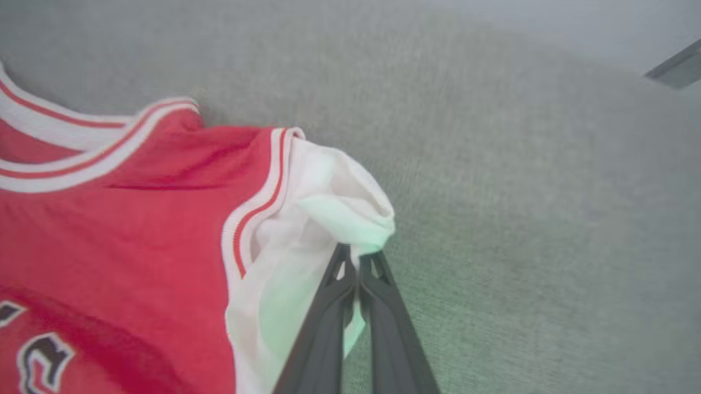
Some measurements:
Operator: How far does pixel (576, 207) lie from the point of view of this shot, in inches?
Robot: 5.9 inches.
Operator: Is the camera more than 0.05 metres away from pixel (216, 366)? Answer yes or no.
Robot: Yes.
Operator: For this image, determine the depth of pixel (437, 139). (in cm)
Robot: 15.4 centimetres.
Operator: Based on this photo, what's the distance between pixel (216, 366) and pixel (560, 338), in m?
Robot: 0.165 metres.
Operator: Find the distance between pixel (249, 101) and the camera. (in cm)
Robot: 15.4 centimetres.
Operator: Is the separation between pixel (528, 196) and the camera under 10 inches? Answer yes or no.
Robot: Yes.
